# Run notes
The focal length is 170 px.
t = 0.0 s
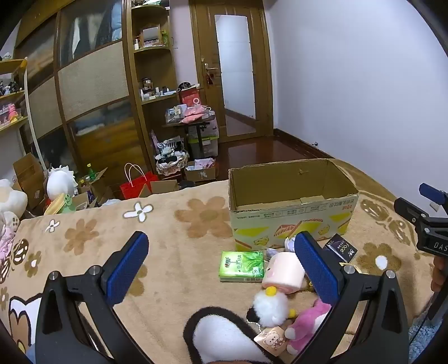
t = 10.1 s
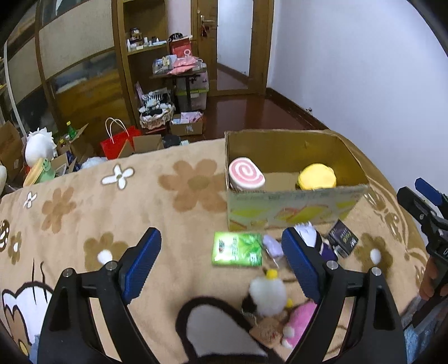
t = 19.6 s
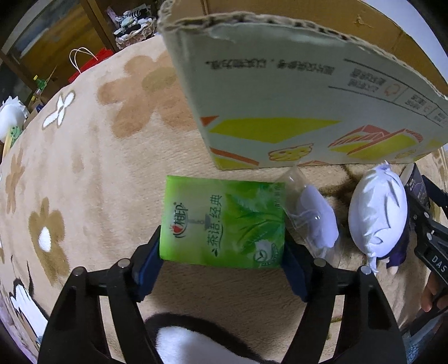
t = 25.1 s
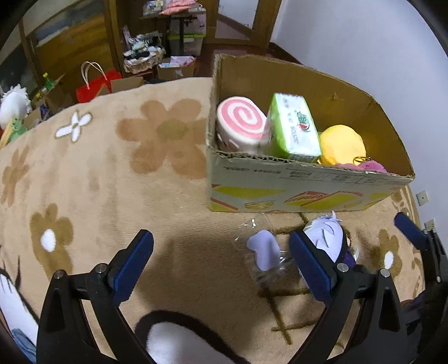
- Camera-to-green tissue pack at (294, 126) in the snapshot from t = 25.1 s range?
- 4 in.
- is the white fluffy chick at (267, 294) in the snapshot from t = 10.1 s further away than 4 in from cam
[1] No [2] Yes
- [2]
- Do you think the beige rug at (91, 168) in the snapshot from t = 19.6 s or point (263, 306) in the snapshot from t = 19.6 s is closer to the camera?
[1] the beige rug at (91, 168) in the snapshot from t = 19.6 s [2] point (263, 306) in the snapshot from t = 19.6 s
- [2]
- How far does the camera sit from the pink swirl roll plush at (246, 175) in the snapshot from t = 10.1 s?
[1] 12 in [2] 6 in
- [1]
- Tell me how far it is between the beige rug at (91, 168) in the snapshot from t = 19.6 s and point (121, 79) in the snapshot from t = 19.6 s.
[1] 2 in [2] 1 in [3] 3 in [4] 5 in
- [4]
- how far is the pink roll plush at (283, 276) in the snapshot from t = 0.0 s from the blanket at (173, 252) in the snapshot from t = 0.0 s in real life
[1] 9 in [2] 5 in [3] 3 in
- [1]
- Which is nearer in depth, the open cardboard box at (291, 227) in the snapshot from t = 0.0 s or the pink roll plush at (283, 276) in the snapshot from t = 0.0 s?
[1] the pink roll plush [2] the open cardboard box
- [1]
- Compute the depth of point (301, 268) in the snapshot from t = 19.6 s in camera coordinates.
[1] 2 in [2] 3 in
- [2]
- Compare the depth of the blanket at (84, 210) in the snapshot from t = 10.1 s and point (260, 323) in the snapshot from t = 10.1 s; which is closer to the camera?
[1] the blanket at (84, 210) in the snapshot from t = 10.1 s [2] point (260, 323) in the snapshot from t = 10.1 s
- [2]
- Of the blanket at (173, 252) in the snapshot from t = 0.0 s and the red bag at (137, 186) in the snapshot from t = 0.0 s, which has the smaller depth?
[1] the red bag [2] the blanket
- [2]
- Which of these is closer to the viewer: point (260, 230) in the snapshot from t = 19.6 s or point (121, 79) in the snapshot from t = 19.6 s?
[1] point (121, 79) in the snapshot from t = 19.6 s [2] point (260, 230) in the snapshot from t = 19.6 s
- [2]
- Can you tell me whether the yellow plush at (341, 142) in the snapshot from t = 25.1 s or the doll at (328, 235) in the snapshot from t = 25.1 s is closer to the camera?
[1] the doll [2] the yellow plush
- [1]
